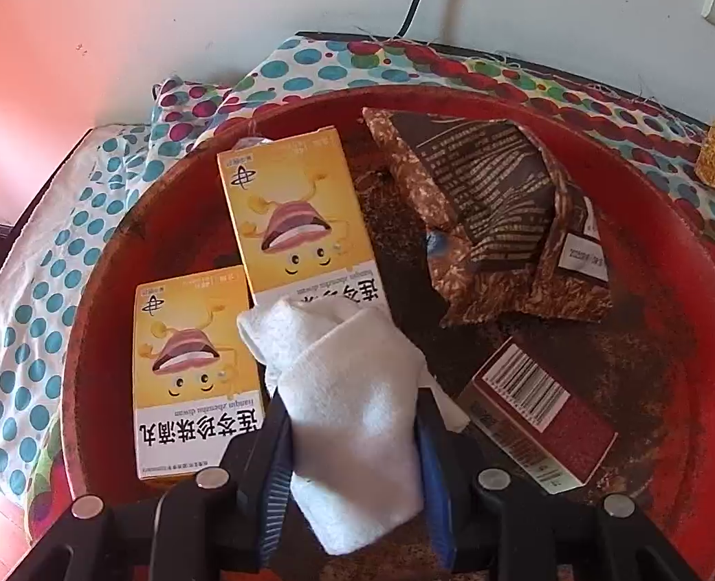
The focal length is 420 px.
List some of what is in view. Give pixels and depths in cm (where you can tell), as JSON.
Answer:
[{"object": "folded white cloth", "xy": [353, 416], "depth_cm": 10.5}, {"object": "crumpled brown foil pouch", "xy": [490, 216]}, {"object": "dark red barcoded box", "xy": [538, 423], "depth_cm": 14.2}]

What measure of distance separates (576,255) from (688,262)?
0.098 meters

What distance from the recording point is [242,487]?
0.242 ft

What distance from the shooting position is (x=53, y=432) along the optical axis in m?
0.162

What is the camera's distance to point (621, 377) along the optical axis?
0.181 metres

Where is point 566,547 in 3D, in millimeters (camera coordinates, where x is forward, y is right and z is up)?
(61, 39, -48)

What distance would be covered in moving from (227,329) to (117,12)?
0.490 meters

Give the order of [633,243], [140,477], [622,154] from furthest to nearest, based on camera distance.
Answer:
[622,154], [633,243], [140,477]

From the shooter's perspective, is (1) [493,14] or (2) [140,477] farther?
(1) [493,14]

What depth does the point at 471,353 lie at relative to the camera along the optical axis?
19.0 centimetres

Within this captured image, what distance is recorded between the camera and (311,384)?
0.108 m

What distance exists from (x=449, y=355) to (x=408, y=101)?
158 mm

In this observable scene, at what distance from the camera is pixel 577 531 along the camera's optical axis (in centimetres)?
6.3

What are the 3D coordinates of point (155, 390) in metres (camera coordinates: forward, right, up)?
(0.145, -0.077, -0.038)

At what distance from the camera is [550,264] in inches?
6.40

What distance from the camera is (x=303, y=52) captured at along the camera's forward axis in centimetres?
33.6

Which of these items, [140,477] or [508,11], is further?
[508,11]

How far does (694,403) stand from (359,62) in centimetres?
35.6
